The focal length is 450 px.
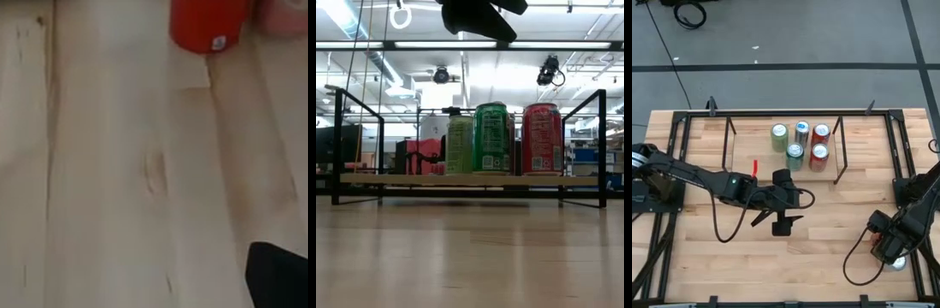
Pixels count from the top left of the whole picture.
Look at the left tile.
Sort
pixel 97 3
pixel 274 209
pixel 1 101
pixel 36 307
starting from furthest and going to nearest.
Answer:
1. pixel 97 3
2. pixel 1 101
3. pixel 274 209
4. pixel 36 307

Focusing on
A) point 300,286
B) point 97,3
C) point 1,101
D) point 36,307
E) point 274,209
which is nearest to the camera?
point 300,286

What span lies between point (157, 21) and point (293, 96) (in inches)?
5.66

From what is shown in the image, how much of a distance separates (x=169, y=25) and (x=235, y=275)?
0.243 metres

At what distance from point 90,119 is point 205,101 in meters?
0.097

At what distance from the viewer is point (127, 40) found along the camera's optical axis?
42.8 centimetres

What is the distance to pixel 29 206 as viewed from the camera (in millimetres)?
332

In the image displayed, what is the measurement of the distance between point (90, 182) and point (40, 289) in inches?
3.55

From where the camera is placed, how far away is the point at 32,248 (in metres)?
0.314

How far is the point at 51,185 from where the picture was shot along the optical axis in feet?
1.124

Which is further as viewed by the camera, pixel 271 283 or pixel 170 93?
pixel 170 93

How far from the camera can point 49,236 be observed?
31.9 cm

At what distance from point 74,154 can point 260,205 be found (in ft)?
0.481

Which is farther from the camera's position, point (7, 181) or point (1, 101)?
point (1, 101)

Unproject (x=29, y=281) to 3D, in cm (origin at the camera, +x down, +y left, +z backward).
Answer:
(8.9, 8.7, -30.0)

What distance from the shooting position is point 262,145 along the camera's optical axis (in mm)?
365

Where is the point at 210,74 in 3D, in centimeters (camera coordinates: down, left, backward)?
(-6.8, -4.6, -40.6)

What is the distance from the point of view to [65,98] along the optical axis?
39.0 centimetres

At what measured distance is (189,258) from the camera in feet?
1.027

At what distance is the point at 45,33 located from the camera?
17.12 inches

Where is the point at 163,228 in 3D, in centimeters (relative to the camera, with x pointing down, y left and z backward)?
(5.4, -0.6, -32.5)

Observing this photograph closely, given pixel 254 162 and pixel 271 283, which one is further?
pixel 254 162

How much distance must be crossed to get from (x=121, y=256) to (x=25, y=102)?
0.166m
